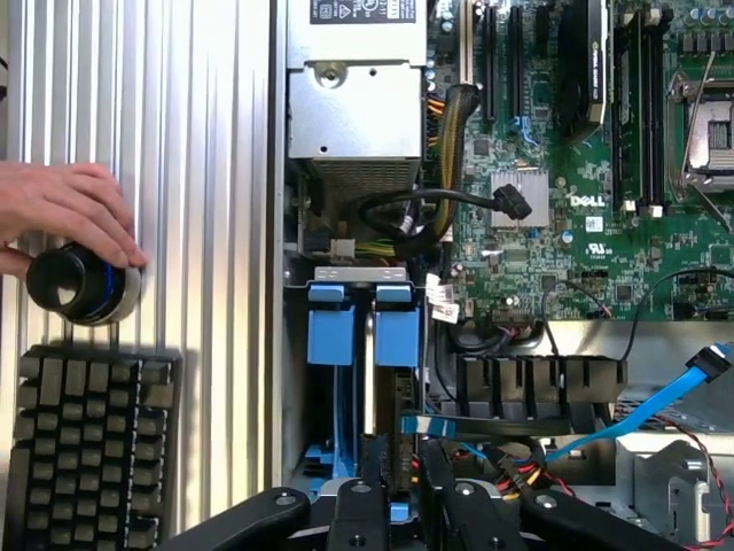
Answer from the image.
the keyboard located at (86, 448) observed depth = 346 millimetres
less depth (the disk located at (389, 424) vs the black knob located at (82, 285)) = the disk
range to pixel (164, 387) = 358 millimetres
farther one between pixel (670, 33) and pixel (528, 513) = pixel (670, 33)
